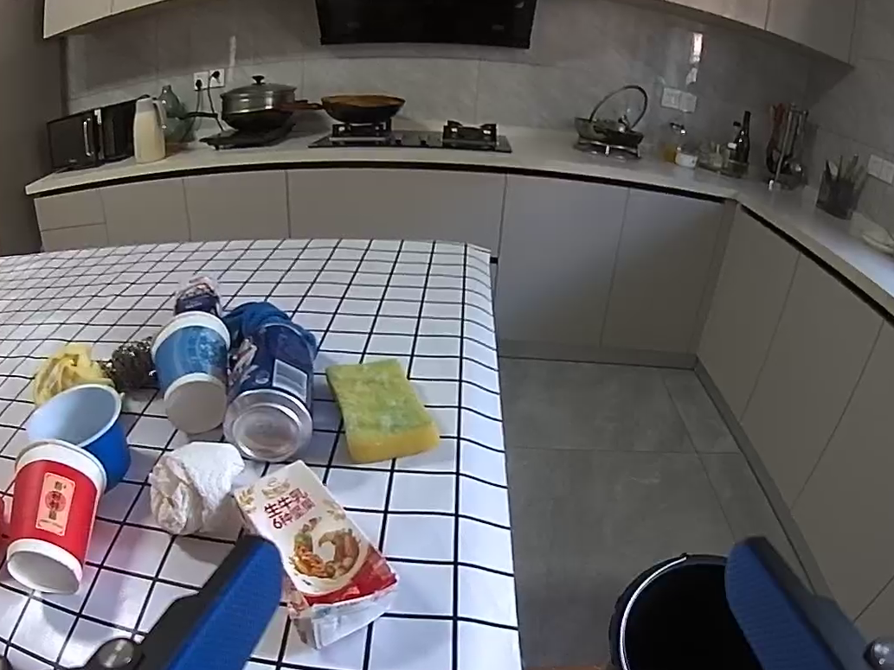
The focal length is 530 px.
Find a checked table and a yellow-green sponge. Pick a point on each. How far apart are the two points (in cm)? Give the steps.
Checked table: pixel (377, 664), depth ~ 24.1 cm
Yellow-green sponge: pixel (382, 409), depth ~ 38.1 cm
Offset in the image plane ~ 12.9 cm
Depth offset = 38.1 - 24.1 = 14.0 cm
Straight-line distance = sqrt(offset in the image plane**2 + depth offset**2) = sqrt(12.9**2 + 14.0**2) = 19.0 cm
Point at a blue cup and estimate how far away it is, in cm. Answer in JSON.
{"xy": [83, 422], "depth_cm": 32.0}
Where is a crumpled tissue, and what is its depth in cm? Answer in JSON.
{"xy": [196, 487], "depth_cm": 27.4}
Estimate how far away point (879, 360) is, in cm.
104.5
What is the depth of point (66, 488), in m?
0.24
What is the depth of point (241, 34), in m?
1.73
